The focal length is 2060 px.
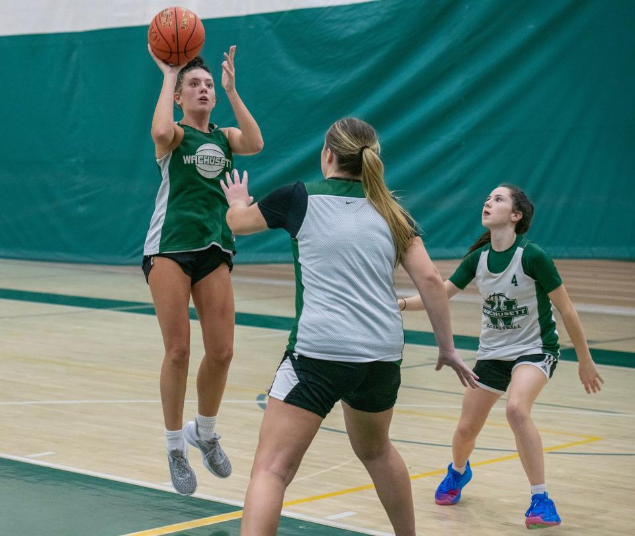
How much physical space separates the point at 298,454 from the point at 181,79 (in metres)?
2.90

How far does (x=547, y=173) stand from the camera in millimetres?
19924

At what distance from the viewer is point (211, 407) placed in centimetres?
798

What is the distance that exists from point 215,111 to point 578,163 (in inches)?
203

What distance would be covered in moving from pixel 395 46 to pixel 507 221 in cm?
1347

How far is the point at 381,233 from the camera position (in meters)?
5.66

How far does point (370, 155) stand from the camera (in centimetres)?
576

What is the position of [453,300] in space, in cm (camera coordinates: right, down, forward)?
(134, 32, 2029)

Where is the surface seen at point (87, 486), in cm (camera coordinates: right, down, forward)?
(-88, 84, 794)

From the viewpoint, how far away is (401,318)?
5762mm

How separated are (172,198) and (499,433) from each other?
2.80 metres

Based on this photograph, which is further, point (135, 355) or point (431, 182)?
point (431, 182)

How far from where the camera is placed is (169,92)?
7560 mm

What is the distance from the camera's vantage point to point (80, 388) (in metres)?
11.7

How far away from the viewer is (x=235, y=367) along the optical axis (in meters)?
13.2

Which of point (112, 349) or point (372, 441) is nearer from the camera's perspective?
point (372, 441)

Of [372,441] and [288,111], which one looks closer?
[372,441]

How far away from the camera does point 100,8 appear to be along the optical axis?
24.8 m

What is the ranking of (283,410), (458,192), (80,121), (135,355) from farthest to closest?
1. (80,121)
2. (458,192)
3. (135,355)
4. (283,410)

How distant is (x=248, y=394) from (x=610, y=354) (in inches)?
146

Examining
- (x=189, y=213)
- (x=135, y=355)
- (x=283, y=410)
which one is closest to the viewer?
(x=283, y=410)

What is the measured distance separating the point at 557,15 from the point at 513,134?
123 centimetres

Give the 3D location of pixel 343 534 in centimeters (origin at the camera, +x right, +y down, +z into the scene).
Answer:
(9, 90, 694)
